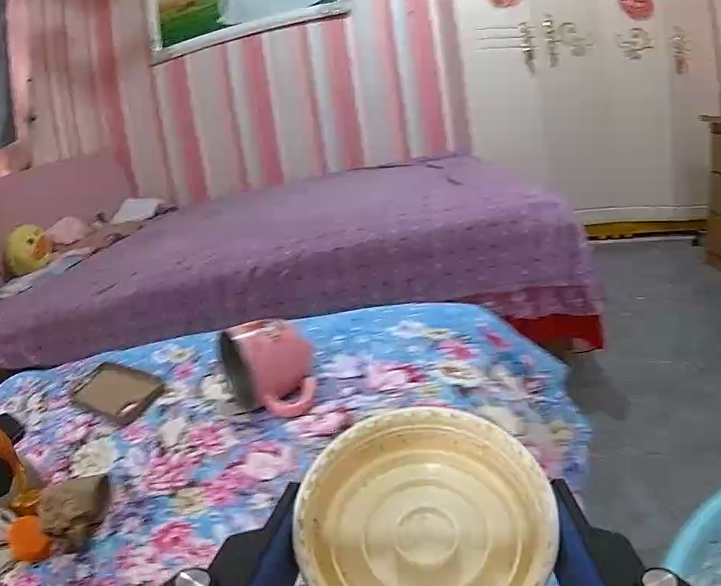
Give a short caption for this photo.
Gripper at work in a pink-striped bedroom

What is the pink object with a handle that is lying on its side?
It is a pink mug or cup.

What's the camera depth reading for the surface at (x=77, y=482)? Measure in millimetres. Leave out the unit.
321

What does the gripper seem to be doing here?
It seems to be holding a round cream-colored container above a table, perhaps to move it or set it down.

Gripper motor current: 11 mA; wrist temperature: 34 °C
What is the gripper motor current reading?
The gripper motor current is 11 mA.

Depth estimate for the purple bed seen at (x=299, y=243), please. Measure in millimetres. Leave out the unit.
1122

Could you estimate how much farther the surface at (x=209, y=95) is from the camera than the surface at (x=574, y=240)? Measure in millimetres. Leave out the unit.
1782

